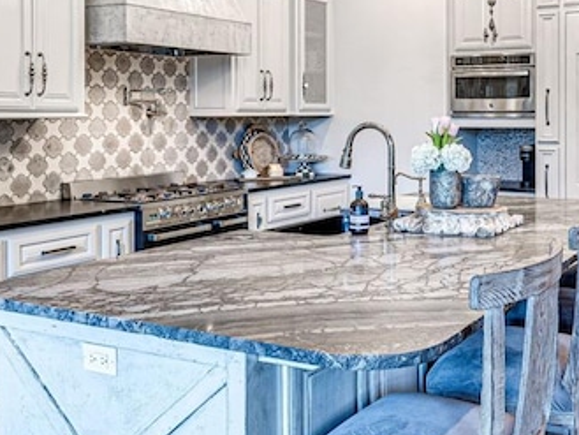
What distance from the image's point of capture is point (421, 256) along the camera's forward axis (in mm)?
2337

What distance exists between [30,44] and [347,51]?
2.62 metres

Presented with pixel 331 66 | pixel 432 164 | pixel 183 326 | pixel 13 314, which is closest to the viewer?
pixel 183 326

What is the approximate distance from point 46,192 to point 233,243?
1992 mm

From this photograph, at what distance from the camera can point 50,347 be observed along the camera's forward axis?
1.96 metres

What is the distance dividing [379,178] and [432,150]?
9.36 feet

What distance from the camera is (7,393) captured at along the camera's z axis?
2.05 m

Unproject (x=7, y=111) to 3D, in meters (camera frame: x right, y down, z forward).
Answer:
(-1.26, -0.49, 3.69)

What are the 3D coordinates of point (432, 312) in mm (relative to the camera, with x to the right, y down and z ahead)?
(312, 208, 1695)

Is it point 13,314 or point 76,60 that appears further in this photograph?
point 76,60

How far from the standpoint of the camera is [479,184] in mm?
3071

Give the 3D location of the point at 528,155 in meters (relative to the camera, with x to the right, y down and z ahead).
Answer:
(1.67, -0.42, 5.24)

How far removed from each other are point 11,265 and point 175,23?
60.0 inches

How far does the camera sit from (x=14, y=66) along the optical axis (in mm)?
3691

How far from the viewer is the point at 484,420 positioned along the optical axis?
4.76 ft

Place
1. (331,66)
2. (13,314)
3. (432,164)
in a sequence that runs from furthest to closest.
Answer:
(331,66) > (432,164) > (13,314)

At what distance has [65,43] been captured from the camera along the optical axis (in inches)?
154

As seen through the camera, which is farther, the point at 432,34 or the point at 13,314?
the point at 432,34

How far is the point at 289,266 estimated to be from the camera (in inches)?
88.1

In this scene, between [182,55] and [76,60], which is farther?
[182,55]

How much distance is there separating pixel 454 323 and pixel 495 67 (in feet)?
12.5

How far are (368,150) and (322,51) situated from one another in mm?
813

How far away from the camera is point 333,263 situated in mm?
2276
